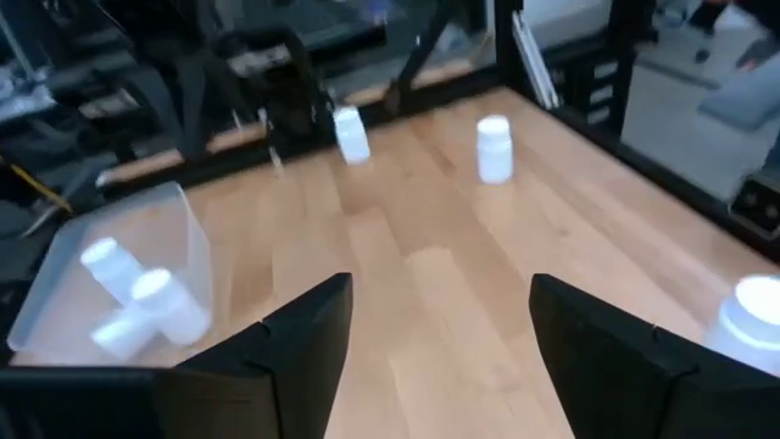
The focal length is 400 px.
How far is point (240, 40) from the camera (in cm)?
30.8
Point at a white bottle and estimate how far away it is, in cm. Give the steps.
Location: (494, 132)
Opposite edges: (494, 115), (494, 183)
Size in pixels = 183 - 115 = 68 px
True size ≈ 7.9 cm
Depth = focal length · true size / size in pixels = 400 · 7.9 / 68 = 46.5 cm
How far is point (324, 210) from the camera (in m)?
0.508
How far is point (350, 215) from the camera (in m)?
0.490
